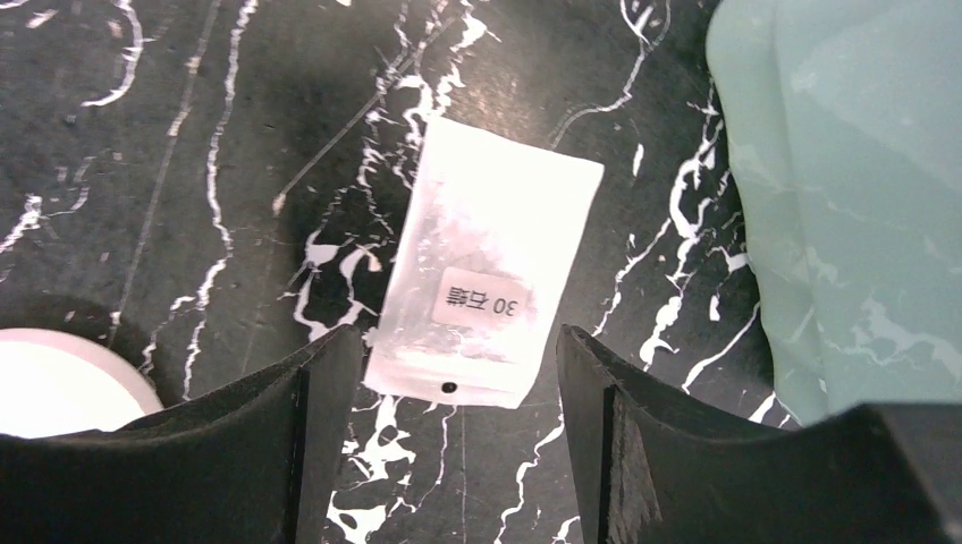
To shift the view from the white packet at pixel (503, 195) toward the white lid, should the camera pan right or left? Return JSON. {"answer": "left"}
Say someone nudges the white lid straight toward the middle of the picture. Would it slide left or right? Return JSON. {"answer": "right"}
